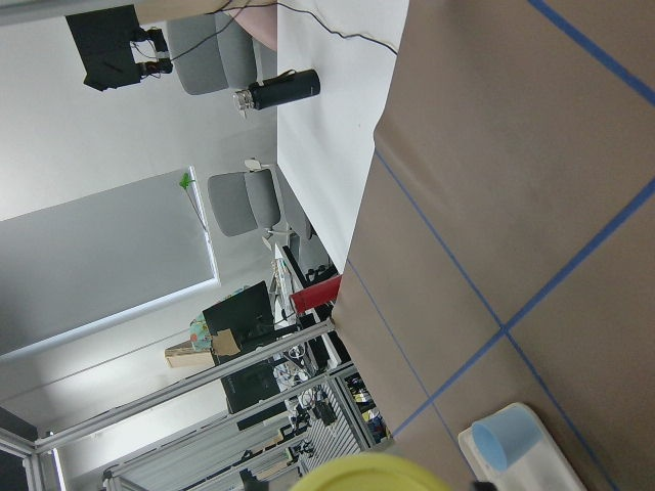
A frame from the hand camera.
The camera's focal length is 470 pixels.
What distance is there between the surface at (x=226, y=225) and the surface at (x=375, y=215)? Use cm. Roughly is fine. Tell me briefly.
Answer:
approx 234 cm
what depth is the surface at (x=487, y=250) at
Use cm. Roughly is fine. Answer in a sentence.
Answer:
The camera is 69 cm from the surface at (x=487, y=250).
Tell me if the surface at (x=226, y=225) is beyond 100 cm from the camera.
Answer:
yes
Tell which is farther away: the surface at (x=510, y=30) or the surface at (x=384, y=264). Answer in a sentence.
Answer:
I think the surface at (x=384, y=264).
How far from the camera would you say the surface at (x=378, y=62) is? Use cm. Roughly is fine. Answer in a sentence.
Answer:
Its depth is about 99 cm.
